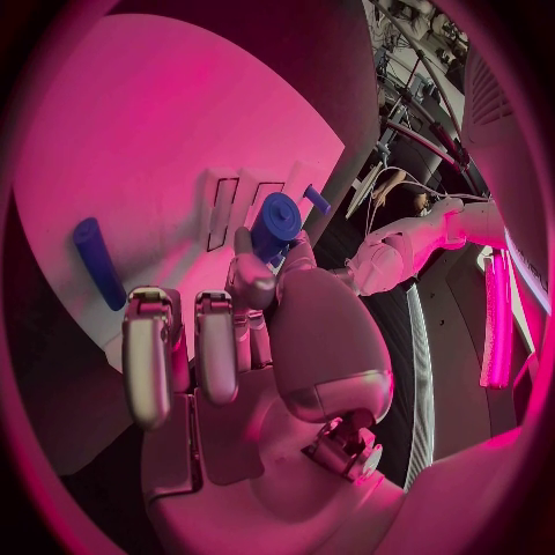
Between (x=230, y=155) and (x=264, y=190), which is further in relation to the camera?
(x=264, y=190)

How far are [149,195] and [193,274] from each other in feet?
0.274

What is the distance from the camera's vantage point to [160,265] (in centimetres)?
10.1

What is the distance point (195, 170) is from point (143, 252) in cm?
5.6

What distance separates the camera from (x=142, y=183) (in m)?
0.060

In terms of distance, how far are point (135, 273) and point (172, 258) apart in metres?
0.031

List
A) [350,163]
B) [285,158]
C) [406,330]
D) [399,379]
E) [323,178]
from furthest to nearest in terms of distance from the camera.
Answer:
1. [406,330]
2. [399,379]
3. [350,163]
4. [323,178]
5. [285,158]

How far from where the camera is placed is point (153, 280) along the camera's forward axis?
0.336 ft

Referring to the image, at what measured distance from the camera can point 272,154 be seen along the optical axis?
0.413 feet

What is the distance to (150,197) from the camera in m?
0.068

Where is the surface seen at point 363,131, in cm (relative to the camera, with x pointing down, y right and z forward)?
(-28.2, 21.7, 27.4)

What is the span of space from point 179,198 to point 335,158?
0.912 ft

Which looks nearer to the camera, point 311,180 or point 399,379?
point 311,180

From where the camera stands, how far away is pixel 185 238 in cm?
10.9

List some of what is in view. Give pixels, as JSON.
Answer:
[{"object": "blue cylinder", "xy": [276, 223]}]

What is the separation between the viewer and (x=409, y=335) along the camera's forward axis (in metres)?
1.726

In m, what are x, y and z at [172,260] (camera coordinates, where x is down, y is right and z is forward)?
(-0.011, -0.082, 0.110)

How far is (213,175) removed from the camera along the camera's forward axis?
0.292 ft
